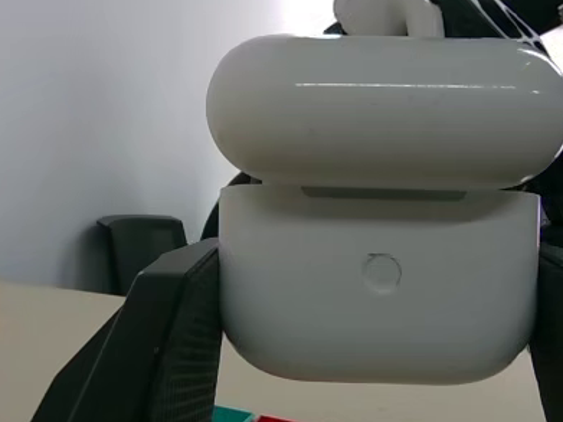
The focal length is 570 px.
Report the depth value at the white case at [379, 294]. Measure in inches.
3.3

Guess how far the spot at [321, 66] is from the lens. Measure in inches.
3.0

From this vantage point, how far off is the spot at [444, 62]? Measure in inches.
2.8

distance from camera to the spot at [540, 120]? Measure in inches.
2.8

